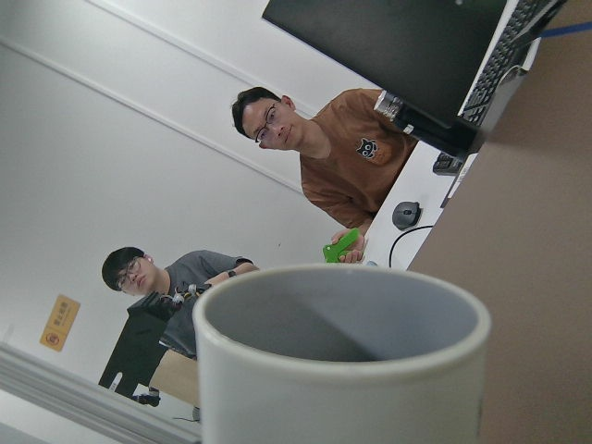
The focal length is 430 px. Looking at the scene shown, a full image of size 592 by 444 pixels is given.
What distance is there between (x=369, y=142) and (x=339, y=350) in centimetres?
134.0

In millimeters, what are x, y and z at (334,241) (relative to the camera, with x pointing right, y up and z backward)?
(109, -62, -1252)

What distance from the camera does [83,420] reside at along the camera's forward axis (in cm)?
68.1

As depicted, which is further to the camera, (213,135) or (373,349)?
(213,135)

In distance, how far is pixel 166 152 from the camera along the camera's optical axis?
2512 millimetres

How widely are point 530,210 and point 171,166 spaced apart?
234.7cm

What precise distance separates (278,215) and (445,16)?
1997 millimetres

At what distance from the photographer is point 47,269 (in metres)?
2.674

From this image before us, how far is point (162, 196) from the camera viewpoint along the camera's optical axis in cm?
256.9

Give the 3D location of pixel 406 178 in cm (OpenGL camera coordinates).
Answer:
(30.8, 11.7, -120.6)

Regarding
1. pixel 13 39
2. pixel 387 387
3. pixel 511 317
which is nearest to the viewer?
pixel 387 387

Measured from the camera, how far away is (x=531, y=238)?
394mm

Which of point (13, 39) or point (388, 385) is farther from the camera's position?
point (13, 39)

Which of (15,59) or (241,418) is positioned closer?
(241,418)

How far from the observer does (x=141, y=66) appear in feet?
7.898

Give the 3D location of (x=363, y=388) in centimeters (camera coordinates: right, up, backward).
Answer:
(1.3, -3.4, -8.8)

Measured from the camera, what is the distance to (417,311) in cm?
14.8

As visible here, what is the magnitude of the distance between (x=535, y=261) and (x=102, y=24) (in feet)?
8.604

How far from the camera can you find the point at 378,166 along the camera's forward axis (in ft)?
4.812

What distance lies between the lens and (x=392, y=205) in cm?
120.9

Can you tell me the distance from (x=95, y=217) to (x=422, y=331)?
2.761 metres

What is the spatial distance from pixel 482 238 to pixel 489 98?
48.0 centimetres

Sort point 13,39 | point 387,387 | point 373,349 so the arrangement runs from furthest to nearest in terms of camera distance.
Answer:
point 13,39
point 373,349
point 387,387
